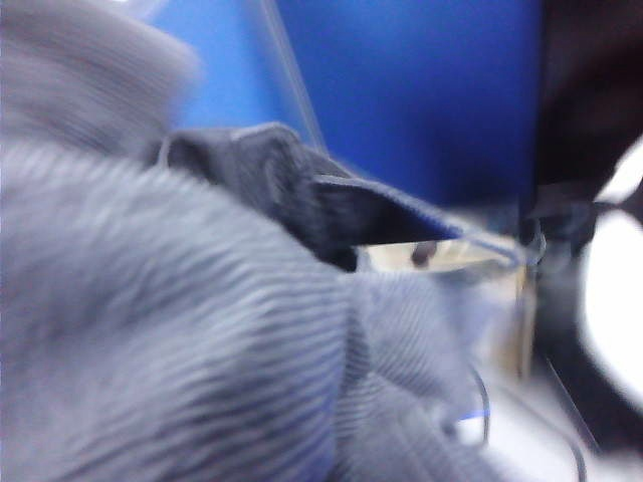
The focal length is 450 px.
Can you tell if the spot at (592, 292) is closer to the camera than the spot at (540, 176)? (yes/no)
Yes.
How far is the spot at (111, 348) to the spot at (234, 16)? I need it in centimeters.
I'd say 39.7 centimeters.
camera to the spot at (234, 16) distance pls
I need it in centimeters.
Somewhere near 39.8 centimeters.
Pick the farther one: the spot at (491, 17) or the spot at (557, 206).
The spot at (557, 206) lies farther out.
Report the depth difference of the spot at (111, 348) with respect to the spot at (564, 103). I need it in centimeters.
Around -31.2 centimeters, I think.
